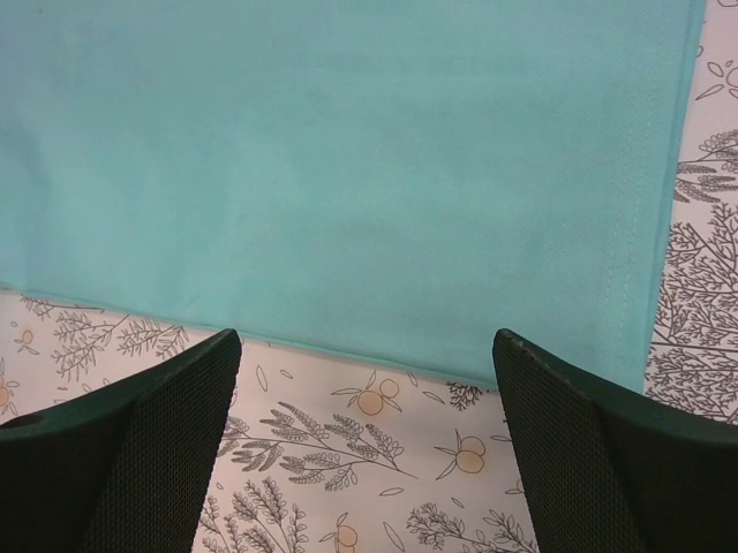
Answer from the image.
Comparing the teal cloth at pixel (346, 173) and the surface at (15, 269), the smaller distance from the camera belongs to the teal cloth at pixel (346, 173).
Depth comparison of the surface at (597, 229) and the surface at (179, 45): the farther is the surface at (179, 45).
In this image, the depth of the surface at (246, 242) is roughly twenty-two centimetres.
The teal cloth at pixel (346, 173) and the surface at (597, 229) sit about eleven centimetres from each other.
